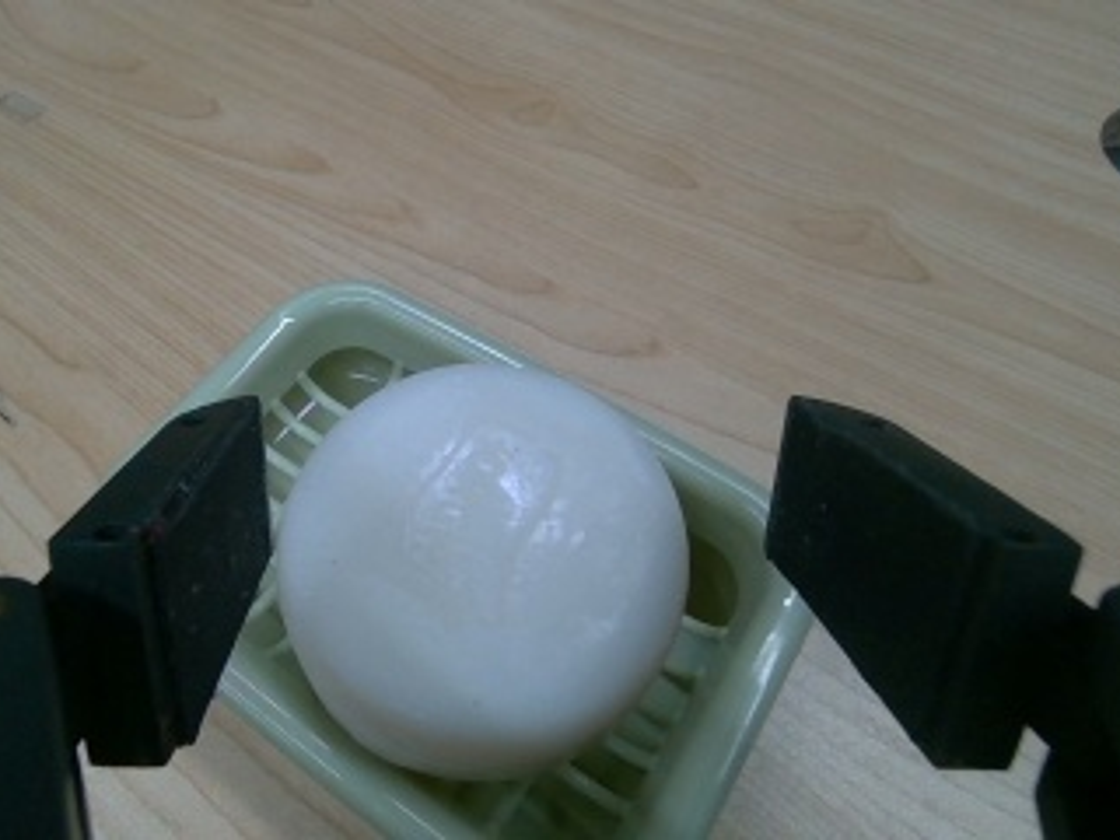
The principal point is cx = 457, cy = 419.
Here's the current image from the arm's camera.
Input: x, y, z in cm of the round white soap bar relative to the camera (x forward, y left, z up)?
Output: (11.6, -0.4, -1.7)
